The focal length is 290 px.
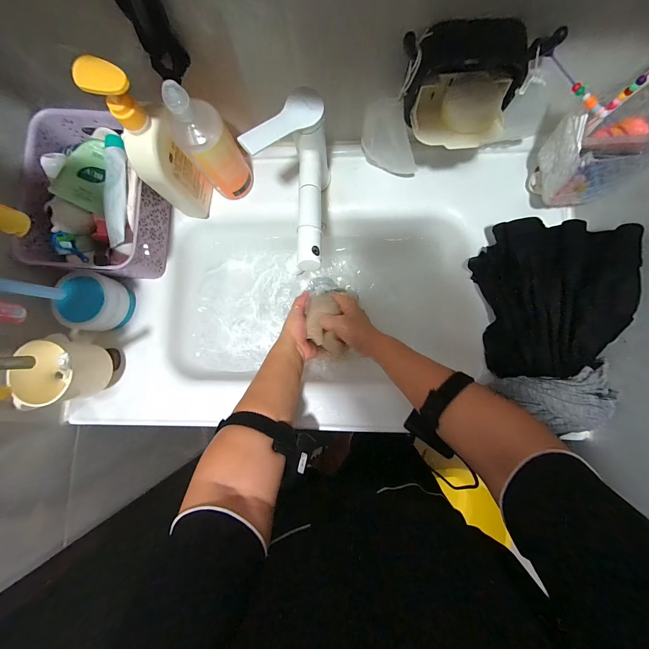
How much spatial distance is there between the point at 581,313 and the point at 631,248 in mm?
93

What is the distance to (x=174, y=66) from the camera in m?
0.353

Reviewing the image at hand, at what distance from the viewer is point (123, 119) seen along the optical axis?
0.324 meters

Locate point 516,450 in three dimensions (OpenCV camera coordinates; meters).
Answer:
(0.182, 0.120, 0.271)

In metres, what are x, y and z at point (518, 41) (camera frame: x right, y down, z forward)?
(0.221, -0.323, 0.326)

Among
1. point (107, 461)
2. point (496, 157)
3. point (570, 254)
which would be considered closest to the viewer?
point (570, 254)

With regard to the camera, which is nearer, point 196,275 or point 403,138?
point 403,138

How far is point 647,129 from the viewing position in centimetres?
33.0

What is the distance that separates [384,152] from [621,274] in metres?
0.349

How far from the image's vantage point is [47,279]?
1.442 ft

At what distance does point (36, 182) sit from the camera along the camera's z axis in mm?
422

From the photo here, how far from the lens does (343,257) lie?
54.9cm

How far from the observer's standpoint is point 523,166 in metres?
0.479

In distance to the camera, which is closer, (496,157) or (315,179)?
(315,179)

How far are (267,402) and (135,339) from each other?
0.962ft

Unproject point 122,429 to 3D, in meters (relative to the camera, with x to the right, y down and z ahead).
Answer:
(-0.419, 0.219, 0.593)

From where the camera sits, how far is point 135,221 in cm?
41.3

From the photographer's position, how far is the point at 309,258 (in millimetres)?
342

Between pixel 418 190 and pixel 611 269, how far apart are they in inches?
11.49

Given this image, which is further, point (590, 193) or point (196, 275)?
point (196, 275)

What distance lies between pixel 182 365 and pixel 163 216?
10.05 inches

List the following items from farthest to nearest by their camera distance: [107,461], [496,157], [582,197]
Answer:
[107,461], [496,157], [582,197]

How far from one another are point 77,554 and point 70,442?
7.73 inches
